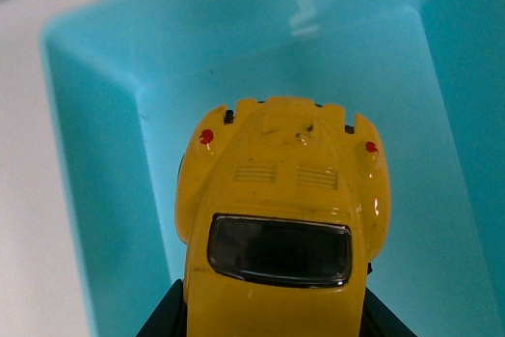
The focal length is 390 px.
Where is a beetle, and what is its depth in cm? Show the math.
Location: (278, 253)
Opposite edges: (186, 261), (370, 261)
Size in pixels = 370 - 186 = 184 px
Physical size ≈ 3.6 cm
Distance = focal length × physical size / size in pixels = 390 × 3.6 / 184 = 7.6 cm
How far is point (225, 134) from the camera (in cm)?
8.2
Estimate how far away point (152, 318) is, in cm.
7.6
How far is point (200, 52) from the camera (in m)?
0.27
